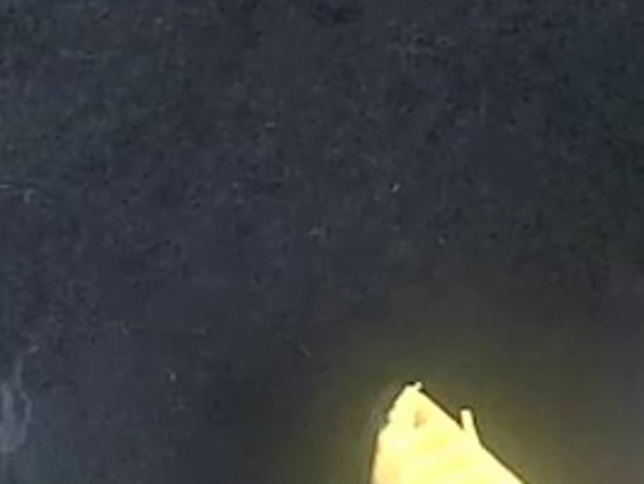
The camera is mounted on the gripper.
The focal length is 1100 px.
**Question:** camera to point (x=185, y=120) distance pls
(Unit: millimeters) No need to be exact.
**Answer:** 188 mm

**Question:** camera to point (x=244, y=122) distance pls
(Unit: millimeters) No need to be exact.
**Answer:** 191 mm

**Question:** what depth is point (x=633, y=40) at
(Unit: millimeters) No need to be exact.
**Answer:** 206 mm

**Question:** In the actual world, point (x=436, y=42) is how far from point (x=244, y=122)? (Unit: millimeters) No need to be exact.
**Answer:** 36 mm

